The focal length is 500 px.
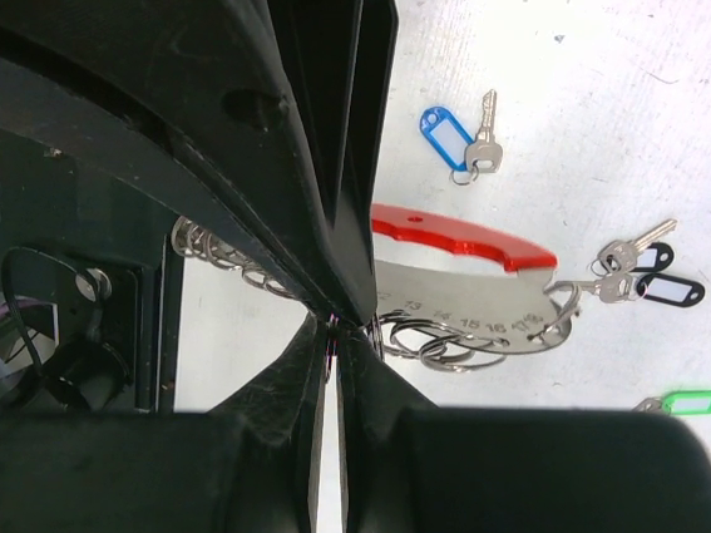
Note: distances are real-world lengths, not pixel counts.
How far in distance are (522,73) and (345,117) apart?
9.98 inches

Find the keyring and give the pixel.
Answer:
[465,177]

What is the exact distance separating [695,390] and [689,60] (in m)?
0.249

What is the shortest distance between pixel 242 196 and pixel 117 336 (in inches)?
14.75

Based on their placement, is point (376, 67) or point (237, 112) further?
point (376, 67)

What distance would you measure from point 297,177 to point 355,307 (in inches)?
1.92

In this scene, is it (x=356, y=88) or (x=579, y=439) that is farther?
(x=356, y=88)

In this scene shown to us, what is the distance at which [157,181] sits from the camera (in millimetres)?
82

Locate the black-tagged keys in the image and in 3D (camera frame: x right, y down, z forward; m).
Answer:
[645,277], at (0.207, 0.008, 0.356)

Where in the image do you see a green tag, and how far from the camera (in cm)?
[682,403], 39.4 cm

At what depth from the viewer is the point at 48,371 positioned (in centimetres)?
36.0

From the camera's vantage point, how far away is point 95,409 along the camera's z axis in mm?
365

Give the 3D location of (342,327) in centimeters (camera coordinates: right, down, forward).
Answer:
(-0.3, 1.6, 13.0)

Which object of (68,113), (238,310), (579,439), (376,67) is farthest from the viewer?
(238,310)

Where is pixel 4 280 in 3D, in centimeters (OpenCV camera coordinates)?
(-28.9, 1.1, 39.4)

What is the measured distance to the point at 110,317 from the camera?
15.76 inches

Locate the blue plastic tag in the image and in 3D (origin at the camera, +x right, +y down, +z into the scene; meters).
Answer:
[444, 136], at (0.059, -0.086, 0.329)

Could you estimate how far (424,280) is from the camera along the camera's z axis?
15.0 cm

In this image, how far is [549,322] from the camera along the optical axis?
13.5 cm

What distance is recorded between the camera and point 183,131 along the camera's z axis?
69 mm

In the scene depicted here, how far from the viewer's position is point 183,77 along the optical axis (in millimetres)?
58
